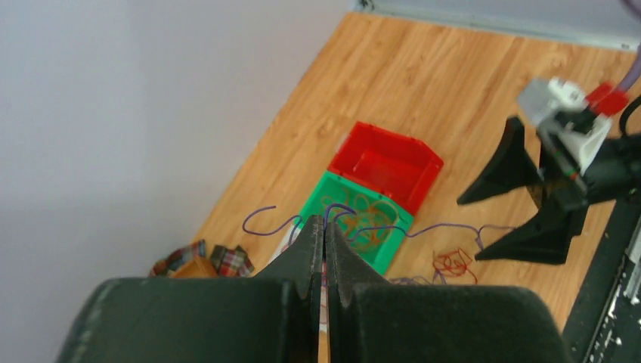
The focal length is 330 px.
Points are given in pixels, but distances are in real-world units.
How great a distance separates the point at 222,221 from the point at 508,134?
625 millimetres

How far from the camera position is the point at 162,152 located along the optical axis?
2.087 feet

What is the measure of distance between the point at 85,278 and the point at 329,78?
0.682m

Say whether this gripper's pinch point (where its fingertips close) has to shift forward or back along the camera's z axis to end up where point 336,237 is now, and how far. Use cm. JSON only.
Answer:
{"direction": "back", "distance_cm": 3.3}

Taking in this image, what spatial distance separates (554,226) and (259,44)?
662 mm

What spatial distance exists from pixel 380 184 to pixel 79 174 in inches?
21.03

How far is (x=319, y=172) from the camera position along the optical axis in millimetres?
727

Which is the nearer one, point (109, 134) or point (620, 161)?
point (620, 161)

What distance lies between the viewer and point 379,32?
83.5 cm

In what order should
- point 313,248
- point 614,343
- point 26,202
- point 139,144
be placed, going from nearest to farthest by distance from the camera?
1. point 313,248
2. point 614,343
3. point 26,202
4. point 139,144

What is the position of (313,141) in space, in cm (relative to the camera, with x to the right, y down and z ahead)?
(-3.0, -10.3, 76.8)

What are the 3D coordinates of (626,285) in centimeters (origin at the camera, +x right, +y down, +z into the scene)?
(43.3, 14.5, 46.6)

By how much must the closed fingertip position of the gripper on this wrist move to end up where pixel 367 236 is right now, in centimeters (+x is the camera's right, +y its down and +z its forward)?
(7.9, 7.9, 47.1)

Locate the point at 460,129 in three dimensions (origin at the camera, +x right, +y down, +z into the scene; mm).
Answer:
(269, -110, 651)

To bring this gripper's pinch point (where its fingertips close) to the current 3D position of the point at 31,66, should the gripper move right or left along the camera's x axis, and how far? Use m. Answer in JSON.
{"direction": "left", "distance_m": 0.400}

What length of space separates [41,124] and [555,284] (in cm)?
80.4

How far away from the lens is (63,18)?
0.447 meters

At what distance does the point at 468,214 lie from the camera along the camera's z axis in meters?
0.581

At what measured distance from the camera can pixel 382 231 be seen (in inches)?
24.19

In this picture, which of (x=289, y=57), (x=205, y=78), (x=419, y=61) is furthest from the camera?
(x=289, y=57)

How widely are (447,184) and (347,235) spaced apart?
0.703 ft

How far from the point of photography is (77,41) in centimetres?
46.8

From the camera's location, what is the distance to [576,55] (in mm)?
629

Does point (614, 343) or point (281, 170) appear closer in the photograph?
point (614, 343)

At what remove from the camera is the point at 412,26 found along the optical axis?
80.4 centimetres

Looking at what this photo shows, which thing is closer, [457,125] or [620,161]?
[620,161]

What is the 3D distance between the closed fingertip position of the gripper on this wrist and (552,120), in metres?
0.217
